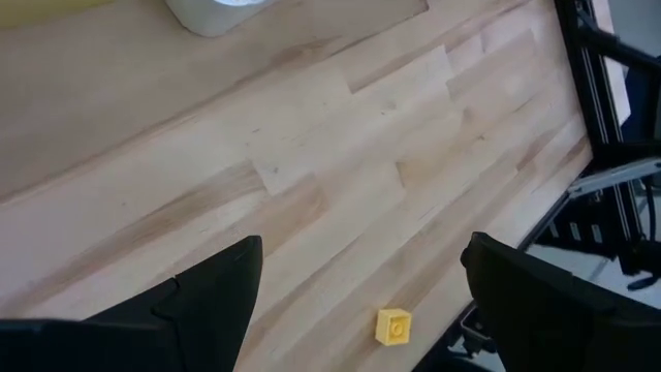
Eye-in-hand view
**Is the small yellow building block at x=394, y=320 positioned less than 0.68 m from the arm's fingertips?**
Yes

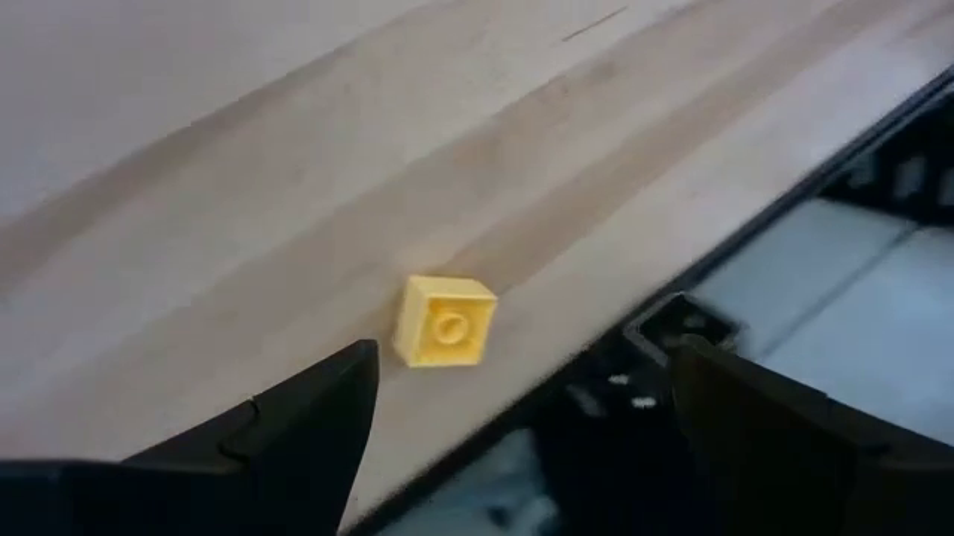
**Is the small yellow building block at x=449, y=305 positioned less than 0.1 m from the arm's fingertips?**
Yes

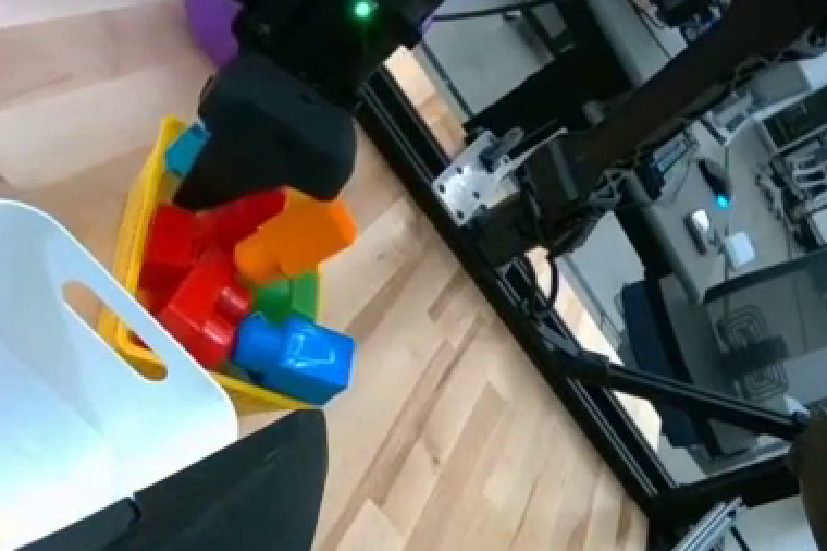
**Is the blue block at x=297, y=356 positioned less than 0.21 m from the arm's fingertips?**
No

